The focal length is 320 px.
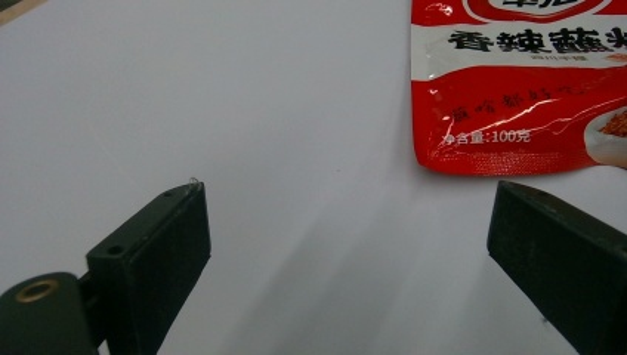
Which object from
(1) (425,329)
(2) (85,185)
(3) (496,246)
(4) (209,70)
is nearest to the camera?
(3) (496,246)

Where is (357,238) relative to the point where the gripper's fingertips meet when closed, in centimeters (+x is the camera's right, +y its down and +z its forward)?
(1.0, 2.0, 3.1)

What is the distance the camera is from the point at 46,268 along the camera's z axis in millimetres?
155

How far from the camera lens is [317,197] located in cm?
15.9

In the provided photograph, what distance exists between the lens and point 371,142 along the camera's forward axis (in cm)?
17.2

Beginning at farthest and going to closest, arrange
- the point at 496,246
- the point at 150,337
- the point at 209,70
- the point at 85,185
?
the point at 209,70 > the point at 85,185 > the point at 496,246 > the point at 150,337

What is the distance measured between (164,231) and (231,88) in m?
0.15

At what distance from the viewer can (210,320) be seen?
13.4 centimetres

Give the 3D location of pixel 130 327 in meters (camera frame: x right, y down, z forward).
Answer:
(-0.035, 0.029, 0.062)

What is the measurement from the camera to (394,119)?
17.9cm

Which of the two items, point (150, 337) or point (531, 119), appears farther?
point (531, 119)

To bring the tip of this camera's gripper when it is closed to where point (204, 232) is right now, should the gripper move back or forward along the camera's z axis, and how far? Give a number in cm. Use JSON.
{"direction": "back", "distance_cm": 2.4}

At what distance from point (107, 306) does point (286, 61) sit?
0.614ft

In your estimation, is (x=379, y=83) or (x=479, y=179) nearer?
(x=479, y=179)

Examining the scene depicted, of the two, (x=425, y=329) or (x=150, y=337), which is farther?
(x=425, y=329)

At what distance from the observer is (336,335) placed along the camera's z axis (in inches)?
4.93

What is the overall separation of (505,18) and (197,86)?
0.20 m

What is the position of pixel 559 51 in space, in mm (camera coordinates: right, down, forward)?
(138, -71, 179)

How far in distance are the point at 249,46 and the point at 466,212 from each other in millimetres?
180

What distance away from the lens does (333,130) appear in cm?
17.9

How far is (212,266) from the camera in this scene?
0.478 ft

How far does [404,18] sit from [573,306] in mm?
211

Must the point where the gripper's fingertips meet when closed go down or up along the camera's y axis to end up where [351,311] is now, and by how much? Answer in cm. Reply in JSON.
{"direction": "down", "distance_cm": 4.6}

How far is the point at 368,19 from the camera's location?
0.23m

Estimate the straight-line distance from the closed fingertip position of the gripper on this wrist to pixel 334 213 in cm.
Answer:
4.0

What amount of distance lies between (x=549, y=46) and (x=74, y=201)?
281 millimetres

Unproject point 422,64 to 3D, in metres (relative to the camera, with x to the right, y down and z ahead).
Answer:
(0.066, -0.069, 0.194)
